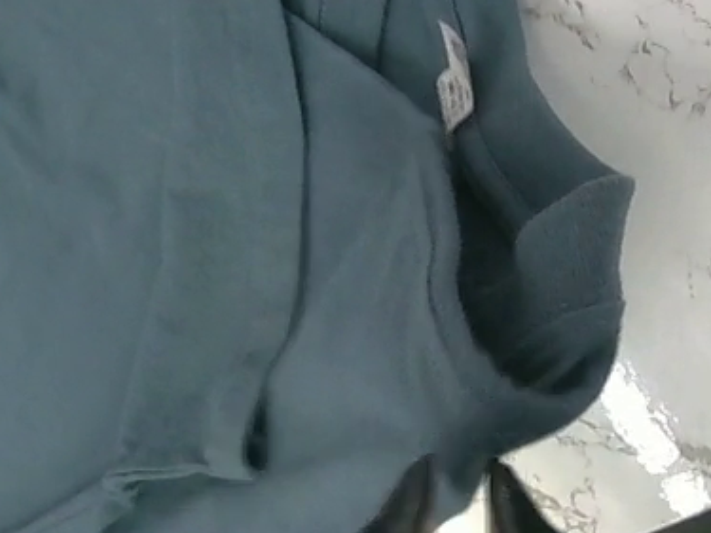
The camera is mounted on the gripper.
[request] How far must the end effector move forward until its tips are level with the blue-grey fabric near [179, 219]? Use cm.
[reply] 15.1
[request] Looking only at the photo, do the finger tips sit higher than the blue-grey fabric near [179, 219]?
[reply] no
